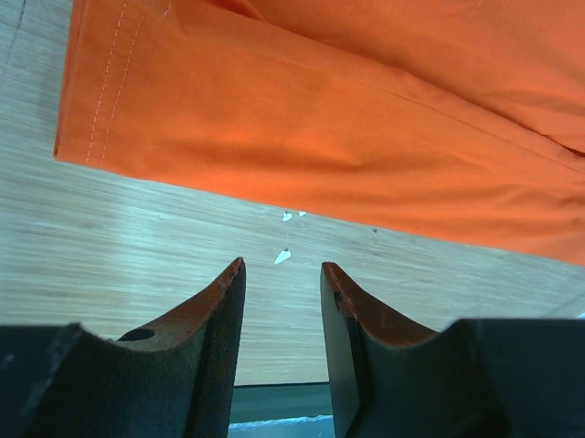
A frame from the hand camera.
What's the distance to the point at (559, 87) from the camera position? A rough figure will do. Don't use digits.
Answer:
twenty-one centimetres
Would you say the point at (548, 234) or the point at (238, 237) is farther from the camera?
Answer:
the point at (548, 234)
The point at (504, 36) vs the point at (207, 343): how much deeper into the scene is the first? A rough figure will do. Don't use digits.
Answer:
eleven centimetres
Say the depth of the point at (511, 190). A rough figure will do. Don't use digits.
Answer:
twenty-seven centimetres
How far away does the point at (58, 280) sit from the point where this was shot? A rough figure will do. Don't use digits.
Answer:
twenty-two centimetres
